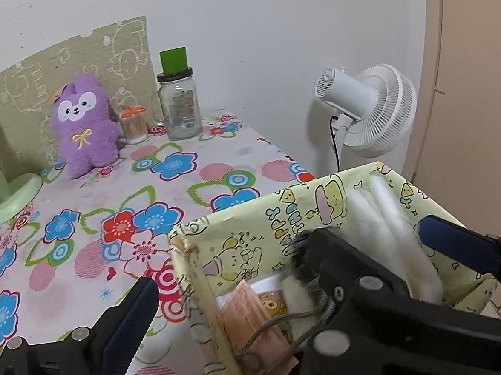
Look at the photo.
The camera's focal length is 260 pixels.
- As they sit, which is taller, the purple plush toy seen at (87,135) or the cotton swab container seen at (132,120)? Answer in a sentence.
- Of the purple plush toy seen at (87,135) and the cotton swab container seen at (132,120), the purple plush toy is taller.
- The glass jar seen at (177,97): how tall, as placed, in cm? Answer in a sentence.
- The glass jar seen at (177,97) stands 11.8 centimeters high.
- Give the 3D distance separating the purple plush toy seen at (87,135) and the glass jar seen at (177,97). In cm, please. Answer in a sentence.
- Measured in 3D, the distance from the purple plush toy seen at (87,135) to the glass jar seen at (177,97) is 19.5 centimeters.
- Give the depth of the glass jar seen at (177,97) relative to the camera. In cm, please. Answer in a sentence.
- The glass jar seen at (177,97) appears at a camera distance of 45.7 centimeters.
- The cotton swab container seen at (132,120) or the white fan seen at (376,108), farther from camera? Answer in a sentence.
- From the camera's viewpoint, the farther of the cotton swab container seen at (132,120) and the white fan seen at (376,108) is the white fan.
